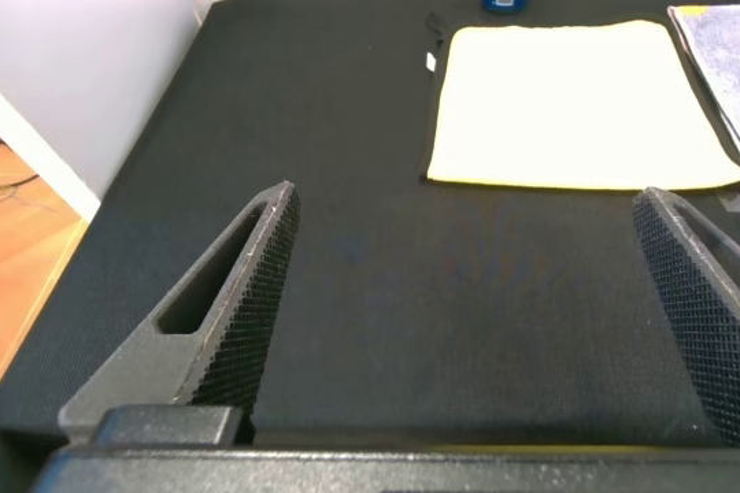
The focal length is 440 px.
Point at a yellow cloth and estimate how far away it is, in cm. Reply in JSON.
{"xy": [569, 114], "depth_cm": 48.5}
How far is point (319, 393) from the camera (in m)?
0.303
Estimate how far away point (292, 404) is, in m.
0.298
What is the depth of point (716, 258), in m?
0.093
